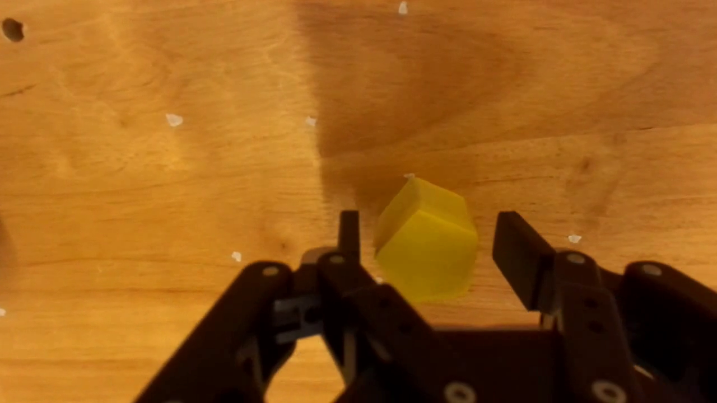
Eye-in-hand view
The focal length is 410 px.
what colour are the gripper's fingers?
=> black
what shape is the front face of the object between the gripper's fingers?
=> roughly a pentagon
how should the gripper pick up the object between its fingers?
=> close gently on opposite sides
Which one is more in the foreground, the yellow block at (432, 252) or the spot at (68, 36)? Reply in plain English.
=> the yellow block at (432, 252)
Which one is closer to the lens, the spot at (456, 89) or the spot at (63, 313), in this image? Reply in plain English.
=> That would be the spot at (456, 89).
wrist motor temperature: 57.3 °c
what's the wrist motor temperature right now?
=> the wrist motor is at 57.3 °c.
